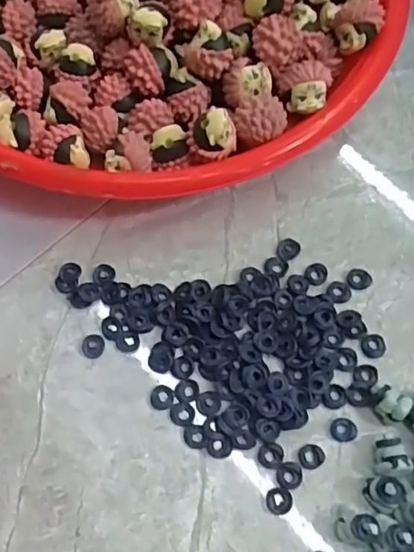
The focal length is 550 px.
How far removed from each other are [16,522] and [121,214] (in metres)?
0.129

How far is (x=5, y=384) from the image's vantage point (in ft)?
0.671

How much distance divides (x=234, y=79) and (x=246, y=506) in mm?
165

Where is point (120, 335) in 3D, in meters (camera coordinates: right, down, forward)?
(-0.034, 0.024, 0.215)

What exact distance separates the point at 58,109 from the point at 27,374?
0.112 m

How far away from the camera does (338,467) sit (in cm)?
20.9

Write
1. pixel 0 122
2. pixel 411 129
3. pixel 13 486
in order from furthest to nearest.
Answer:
pixel 411 129 > pixel 0 122 > pixel 13 486

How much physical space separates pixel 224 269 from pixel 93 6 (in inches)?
4.93

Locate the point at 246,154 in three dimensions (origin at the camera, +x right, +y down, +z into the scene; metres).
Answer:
(0.014, -0.046, 0.220)

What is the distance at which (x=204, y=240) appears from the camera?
23.6 centimetres

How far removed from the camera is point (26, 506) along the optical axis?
0.624ft

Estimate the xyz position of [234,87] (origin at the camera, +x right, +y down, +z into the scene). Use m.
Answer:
(0.010, -0.075, 0.231)

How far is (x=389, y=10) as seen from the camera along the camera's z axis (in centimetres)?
24.8

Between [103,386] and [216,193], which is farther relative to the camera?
[216,193]

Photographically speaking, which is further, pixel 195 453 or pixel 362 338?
pixel 362 338

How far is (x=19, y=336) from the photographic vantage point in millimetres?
213

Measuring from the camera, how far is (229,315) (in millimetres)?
220

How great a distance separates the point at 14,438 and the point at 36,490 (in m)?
0.021

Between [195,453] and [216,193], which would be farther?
[216,193]

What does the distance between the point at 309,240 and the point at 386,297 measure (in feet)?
0.124

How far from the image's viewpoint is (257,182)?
0.250m

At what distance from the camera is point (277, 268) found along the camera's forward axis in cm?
23.5

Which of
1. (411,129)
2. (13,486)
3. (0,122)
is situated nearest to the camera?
(13,486)
